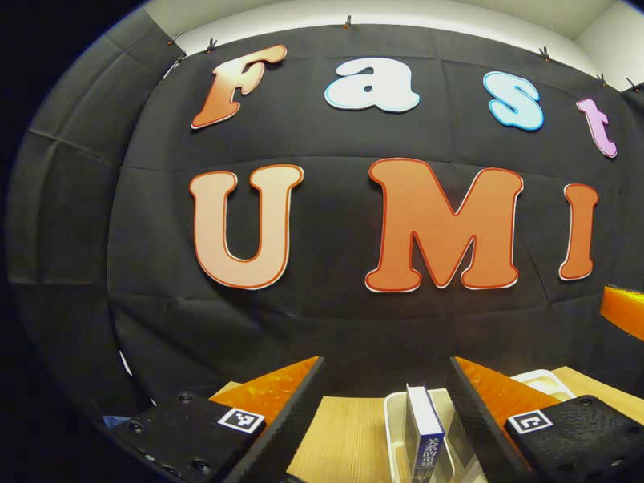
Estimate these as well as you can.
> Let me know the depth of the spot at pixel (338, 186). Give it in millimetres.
584 millimetres.
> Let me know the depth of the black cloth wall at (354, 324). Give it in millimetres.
597 millimetres.
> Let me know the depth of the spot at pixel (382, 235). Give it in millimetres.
560 millimetres.
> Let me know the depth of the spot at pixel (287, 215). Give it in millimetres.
603 millimetres.
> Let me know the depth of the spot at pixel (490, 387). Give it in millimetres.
85 millimetres.
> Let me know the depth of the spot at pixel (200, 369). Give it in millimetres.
678 millimetres.
